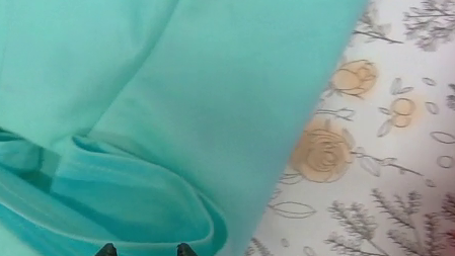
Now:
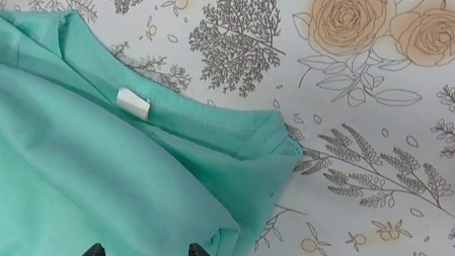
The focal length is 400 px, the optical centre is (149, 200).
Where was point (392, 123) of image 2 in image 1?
[291, 234]
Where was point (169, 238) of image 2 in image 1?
out of view
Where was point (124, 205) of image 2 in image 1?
out of view
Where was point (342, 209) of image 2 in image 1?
out of view
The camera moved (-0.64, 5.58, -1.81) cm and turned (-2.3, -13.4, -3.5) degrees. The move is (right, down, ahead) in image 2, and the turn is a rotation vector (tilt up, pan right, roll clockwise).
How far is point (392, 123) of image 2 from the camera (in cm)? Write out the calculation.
Same point in image 1: (291, 234)
Lens distortion: small
Corrected for the turn = (291, 234) rotated by (2.3, 13.4, 3.5) degrees = (405, 234)
Disparity in y = 234 - 123 = 111 px
Pixels from centre = 234 - 200 = 34 px
Depth = (focal length · move down - pixels from centre · move ahead) / disparity = (400 · 5.58 - 34 · (-1.81)) / 111 = (2232 - (-61.54)) / 111 = 2293.54 / 111 = 20.7 cm
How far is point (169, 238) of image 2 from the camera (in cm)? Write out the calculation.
Same point in image 1: out of view, so can't triangulate
Estimated depth ≈ 20.7 cm
